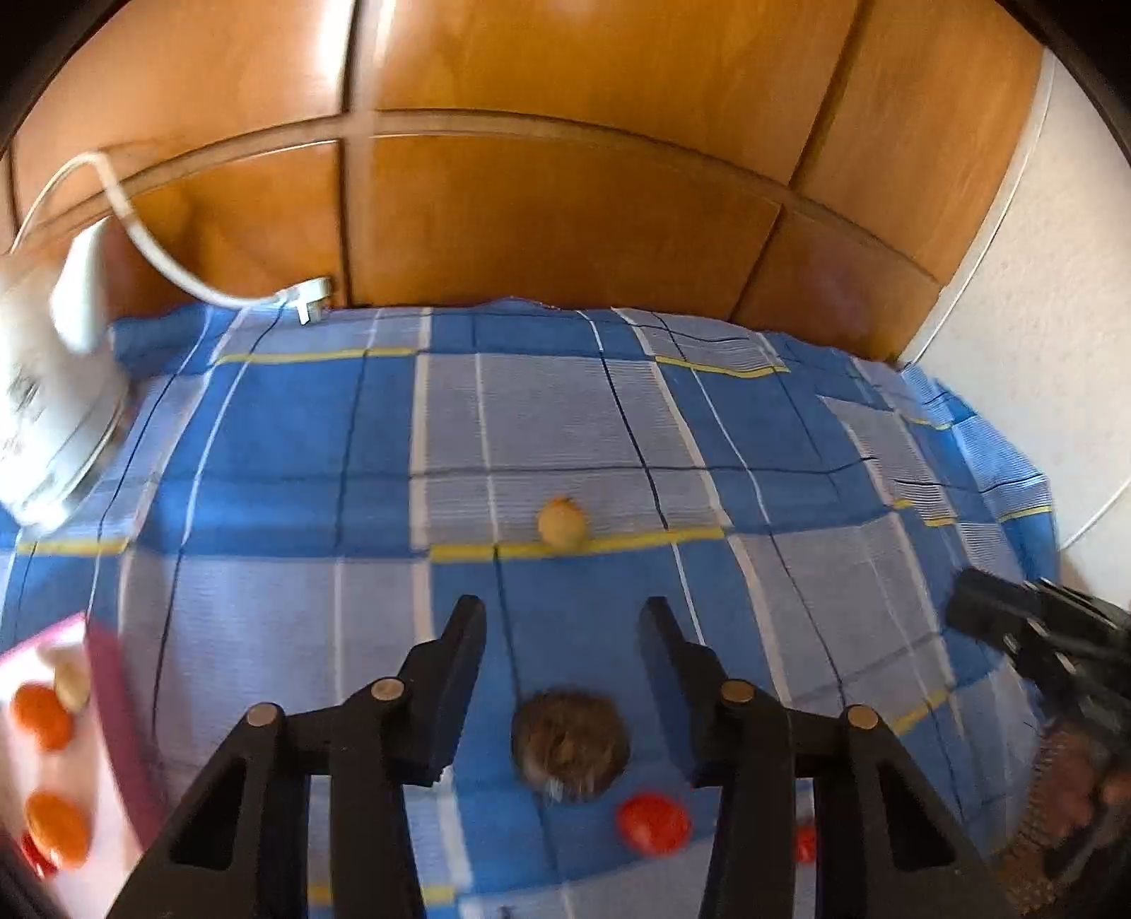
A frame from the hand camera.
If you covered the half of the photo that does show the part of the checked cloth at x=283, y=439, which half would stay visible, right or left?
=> right
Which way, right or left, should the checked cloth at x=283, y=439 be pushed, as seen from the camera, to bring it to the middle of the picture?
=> right
